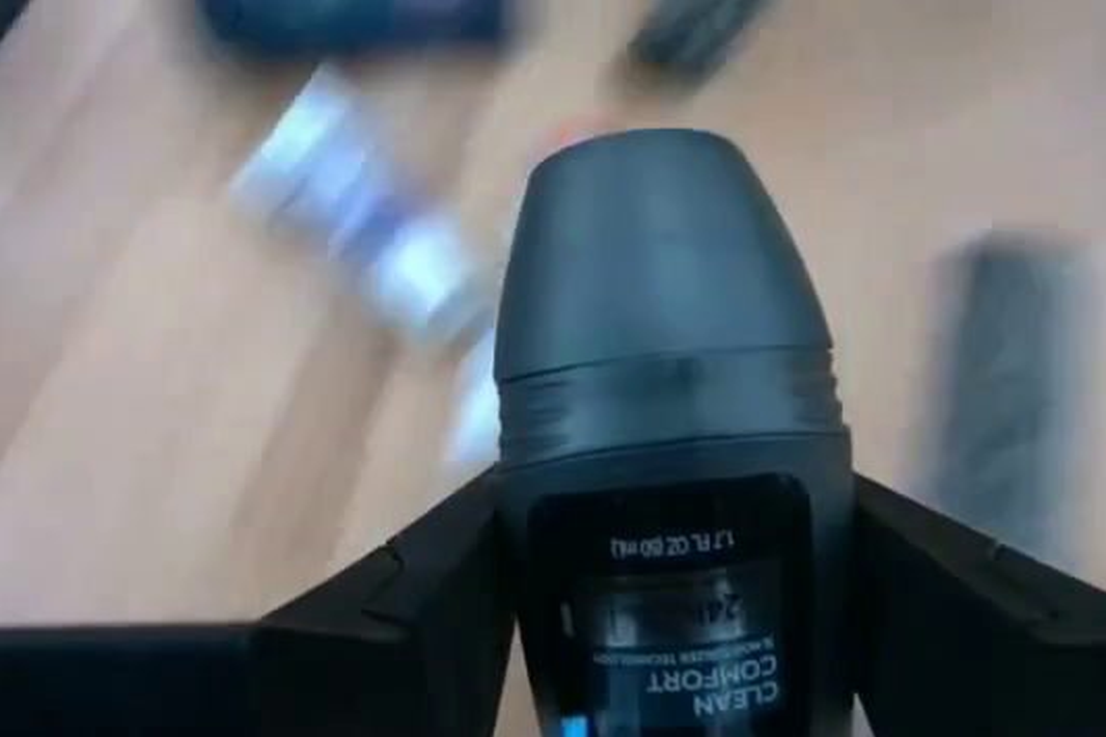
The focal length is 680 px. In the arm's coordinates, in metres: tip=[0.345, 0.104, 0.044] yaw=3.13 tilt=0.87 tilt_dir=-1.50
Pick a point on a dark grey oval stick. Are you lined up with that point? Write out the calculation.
Dark grey oval stick: at (671, 351)
Where the gripper would land if lowered vertically: (664, 490)
Gap right in the image ≈ 0.001 m
Gap up in the image ≈ 0.001 m
Image right, in the arm's axes = (cos(yaw), sin(yaw)) = (cos(3.13), sin(3.13)) = (-1.000, 0.012)
Image up, in the arm's axes = (-sin(yaw), cos(yaw)) = (-0.012, -1.000)
Move = gap right × image right + gap up × image up = 0.001 × (-1.000, 0.012) + 0.001 × (-0.012, -1.000) = (-0.001, -0.001) m
Goal = tip + move = (0.345, 0.104) + (-0.001, -0.001) = (0.344, 0.103) m
Length of the move = √((-0.001)² + (-0.001)²) = 0.001 m
Lined up (within 0.02 m)? 0.001 < 0.02, so yes
